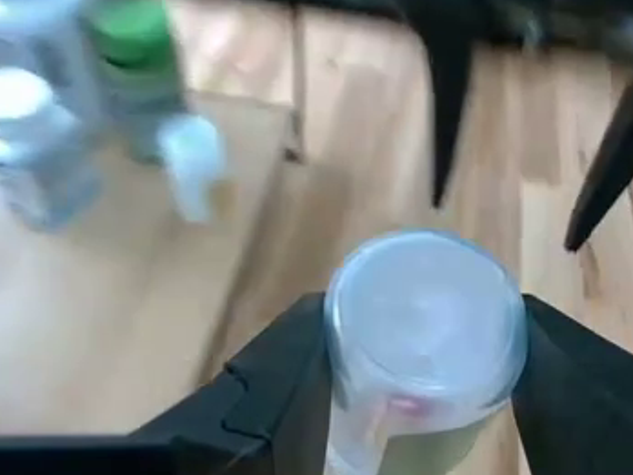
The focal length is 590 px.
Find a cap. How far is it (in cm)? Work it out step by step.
Location: (426, 306)
Opposite edges: (326, 303), (523, 320)
Apparent span = √((523 - 326)² + (320 - 303)²) = 198 px
Actual span ≈ 3.2 cm
Distance = focal length · actual span / apparent span = 590 · 3.2 / 198 = 9.5 cm
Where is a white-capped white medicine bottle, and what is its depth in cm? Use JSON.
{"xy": [424, 366], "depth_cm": 9.0}
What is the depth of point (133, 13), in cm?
34.0
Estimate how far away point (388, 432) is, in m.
0.097
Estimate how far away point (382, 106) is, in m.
0.521
